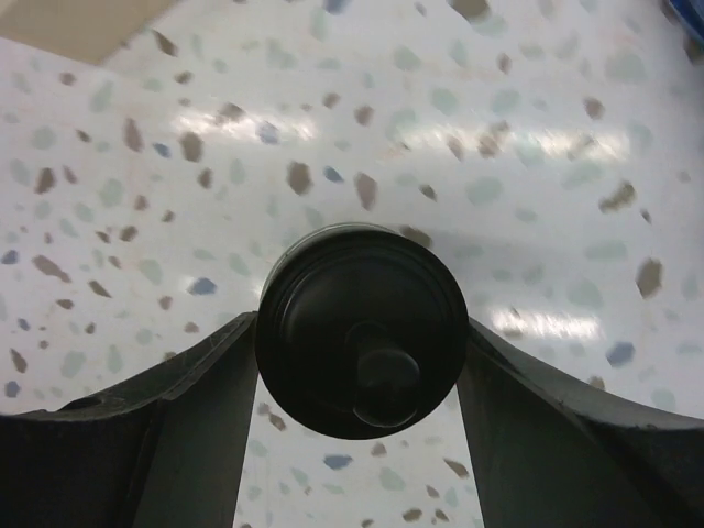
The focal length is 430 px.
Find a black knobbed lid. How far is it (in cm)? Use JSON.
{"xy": [363, 321], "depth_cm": 11.6}
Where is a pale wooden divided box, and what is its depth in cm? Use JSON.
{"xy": [81, 30], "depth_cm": 23.1}
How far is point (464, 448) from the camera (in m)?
0.27
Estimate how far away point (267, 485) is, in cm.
30.3
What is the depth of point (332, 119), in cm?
24.7
